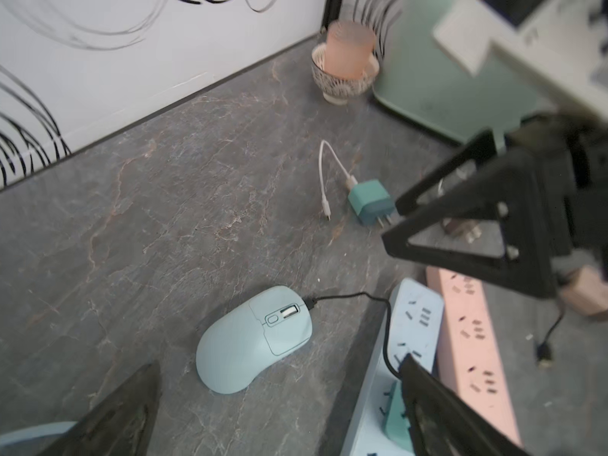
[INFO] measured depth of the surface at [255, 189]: 34 cm
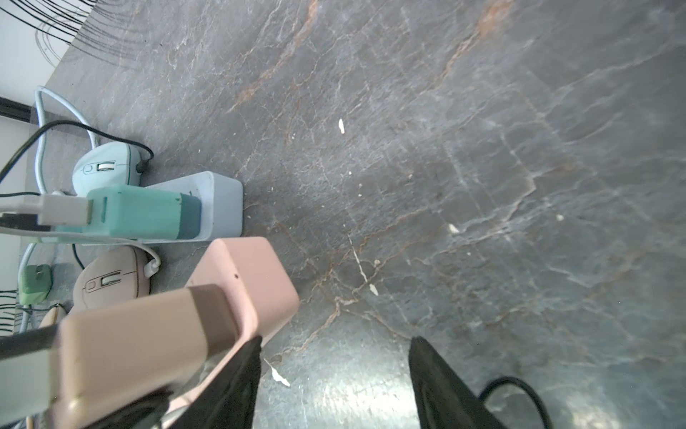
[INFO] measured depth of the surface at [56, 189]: 41 cm
